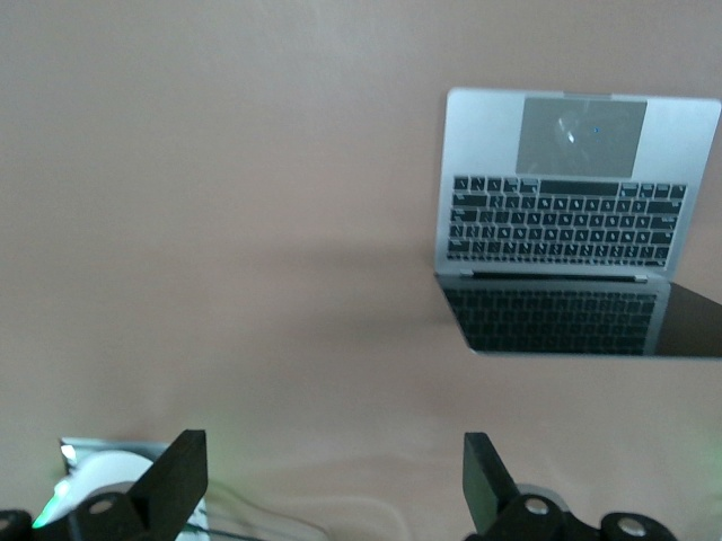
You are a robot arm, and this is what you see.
Which way is the laptop seen at (563, 214), left or right of the gripper jaws? Right.
Camera-to-laptop seen at (563, 214) range (centimetres)? 51 cm.
For alignment with the laptop seen at (563, 214), how much vertical motion in the tool frame does the gripper need (centimetres)? Up by 10 cm.
